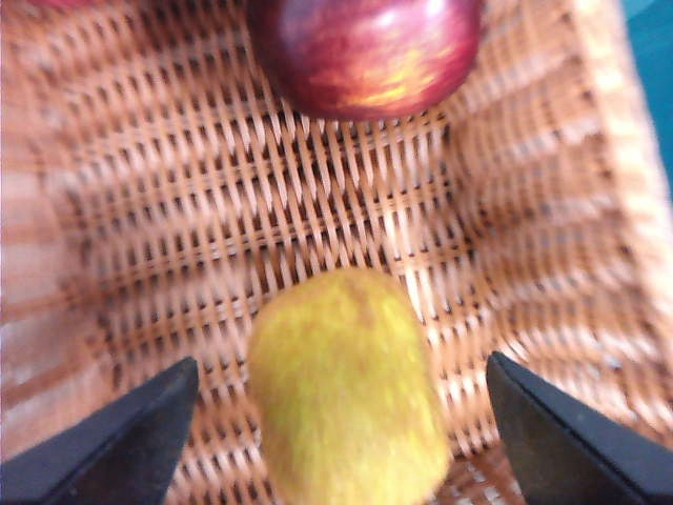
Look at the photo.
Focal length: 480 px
With pixel columns counted from the left edge, is the centre column minus the brown wicker basket at (159,189)'s column negative or positive?
Answer: Positive
Taking the top-left corner as the origin, which would have the maximum y pixel coordinate, the golden fruit or the red-and-yellow apple?
Answer: The golden fruit
